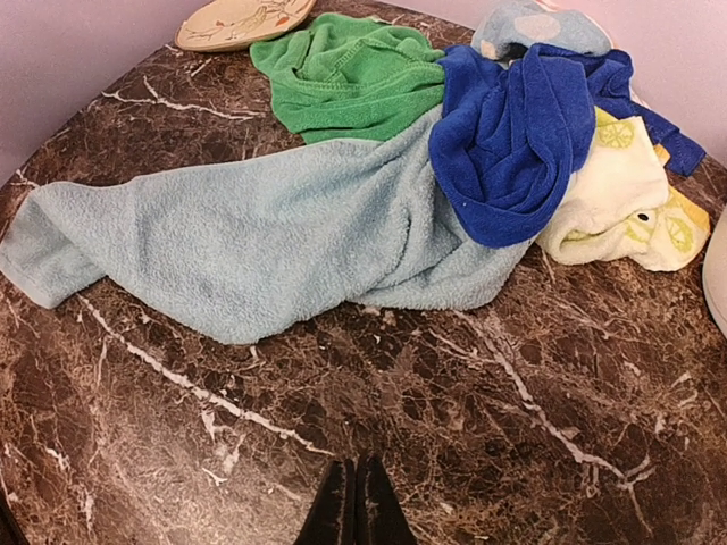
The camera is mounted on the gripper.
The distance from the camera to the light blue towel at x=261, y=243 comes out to 0.262 m.
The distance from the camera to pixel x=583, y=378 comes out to 0.219 m.
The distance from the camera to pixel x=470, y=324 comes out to 0.244 m.
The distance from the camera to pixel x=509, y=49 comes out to 0.320 m.
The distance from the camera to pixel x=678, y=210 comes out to 0.249 m.
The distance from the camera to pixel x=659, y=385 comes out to 0.208 m.
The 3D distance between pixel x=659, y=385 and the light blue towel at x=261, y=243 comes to 0.301 m.
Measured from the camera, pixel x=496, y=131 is 0.260 m away.
